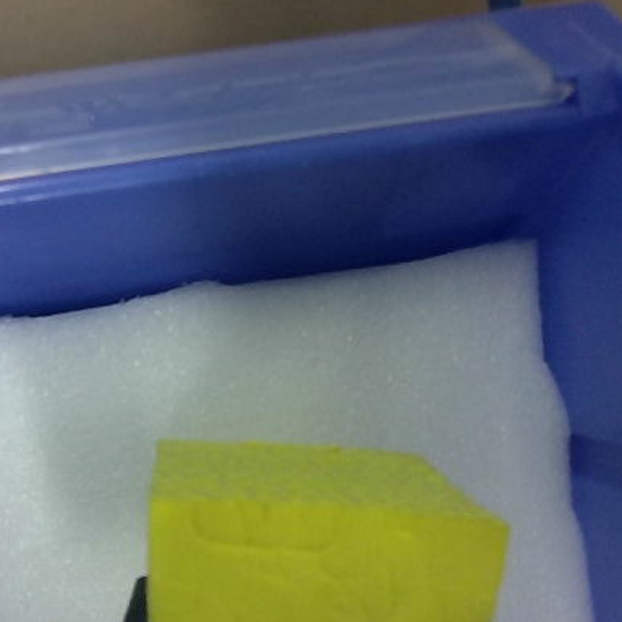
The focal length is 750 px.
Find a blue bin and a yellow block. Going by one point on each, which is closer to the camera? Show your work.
Blue bin: at (588, 151), depth ≈ 16.7 cm
Yellow block: at (324, 577), depth ≈ 11.5 cm
Depths: 11.5 < 16.7
Answer: yellow block
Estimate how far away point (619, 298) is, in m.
0.17
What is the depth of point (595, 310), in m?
0.17
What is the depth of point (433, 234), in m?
0.19
